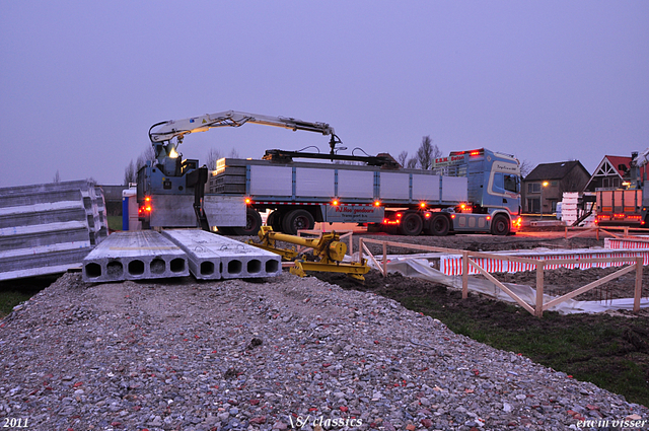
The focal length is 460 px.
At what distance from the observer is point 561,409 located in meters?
3.45

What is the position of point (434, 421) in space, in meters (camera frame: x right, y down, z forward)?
(0.75, 1.41, 3.17)

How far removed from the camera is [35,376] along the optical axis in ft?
12.6

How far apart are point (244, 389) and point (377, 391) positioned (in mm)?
1026

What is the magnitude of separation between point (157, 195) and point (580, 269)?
1275 cm

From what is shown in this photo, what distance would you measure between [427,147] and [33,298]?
179 ft

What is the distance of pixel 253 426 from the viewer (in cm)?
306

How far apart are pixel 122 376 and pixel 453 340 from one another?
341 cm

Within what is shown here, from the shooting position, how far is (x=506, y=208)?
22391 mm

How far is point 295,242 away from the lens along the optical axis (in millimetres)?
10117

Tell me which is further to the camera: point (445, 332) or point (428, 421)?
point (445, 332)

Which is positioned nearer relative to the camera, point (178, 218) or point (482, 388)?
point (482, 388)

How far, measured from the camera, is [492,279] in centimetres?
749

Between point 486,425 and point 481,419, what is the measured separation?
0.06 meters

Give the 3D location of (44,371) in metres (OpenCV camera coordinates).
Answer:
(-2.40, 1.34, 3.96)

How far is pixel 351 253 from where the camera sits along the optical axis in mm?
12016

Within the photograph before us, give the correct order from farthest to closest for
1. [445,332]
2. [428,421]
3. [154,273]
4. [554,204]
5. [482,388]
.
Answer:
[554,204] > [154,273] > [445,332] > [482,388] > [428,421]

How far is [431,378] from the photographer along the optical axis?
385 cm

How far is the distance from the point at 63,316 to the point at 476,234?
19950 mm

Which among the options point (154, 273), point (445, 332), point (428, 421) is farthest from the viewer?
point (154, 273)

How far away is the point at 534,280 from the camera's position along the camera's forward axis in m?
10.7

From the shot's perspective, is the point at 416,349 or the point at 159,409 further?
the point at 416,349

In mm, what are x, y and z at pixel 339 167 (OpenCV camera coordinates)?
(602, -1952, 18969)
